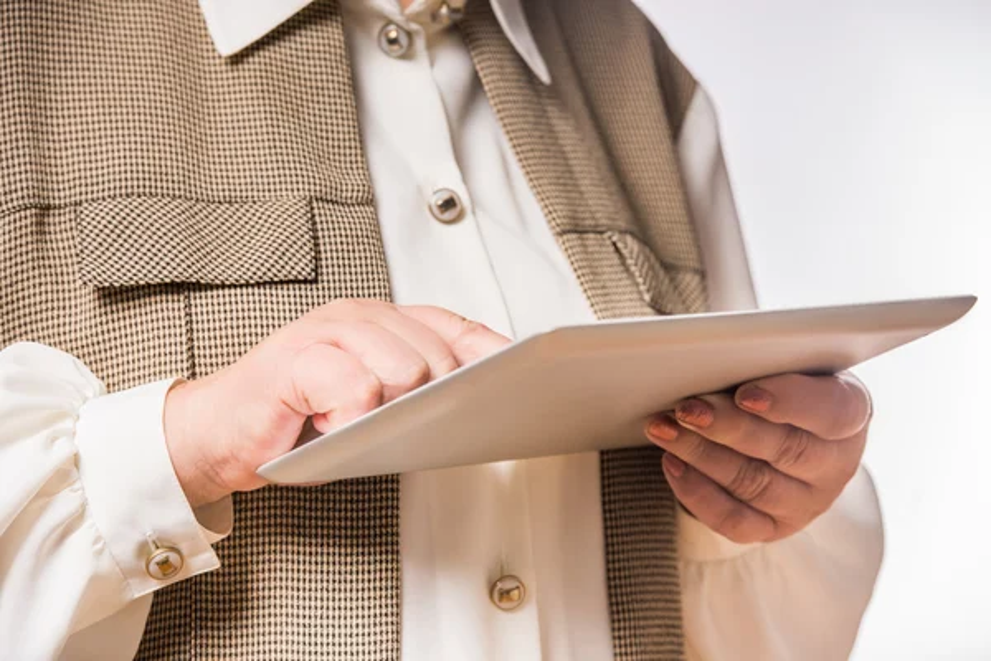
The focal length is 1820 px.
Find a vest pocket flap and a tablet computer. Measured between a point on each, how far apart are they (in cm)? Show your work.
Vest pocket flap: pixel (194, 242), depth ≈ 80.2 cm
Tablet computer: pixel (600, 385), depth ≈ 68.9 cm
Difference across the image ≈ 18.3 cm
Depth difference = 80.2 - 68.9 = 11.3 cm
Total distance = √(difference across the image² + depth difference²) = √(18.3² + 11.3²) = 21.5 cm
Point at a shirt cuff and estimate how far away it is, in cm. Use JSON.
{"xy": [142, 489], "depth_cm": 74.0}
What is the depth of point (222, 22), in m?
0.848
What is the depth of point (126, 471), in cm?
74.1
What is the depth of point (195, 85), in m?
0.848
